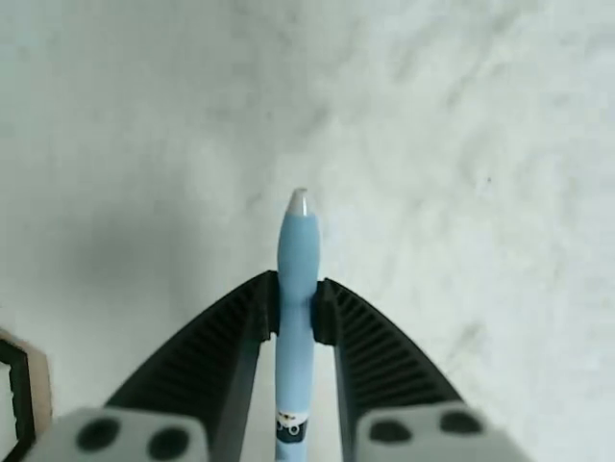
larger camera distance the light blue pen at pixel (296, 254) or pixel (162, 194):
pixel (162, 194)
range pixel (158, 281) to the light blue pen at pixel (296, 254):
9.4 centimeters
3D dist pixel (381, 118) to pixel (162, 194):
9.4 centimeters
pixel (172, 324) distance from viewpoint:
20.1 centimeters
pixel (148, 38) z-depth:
15.9 centimeters
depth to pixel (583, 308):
19.2 centimeters
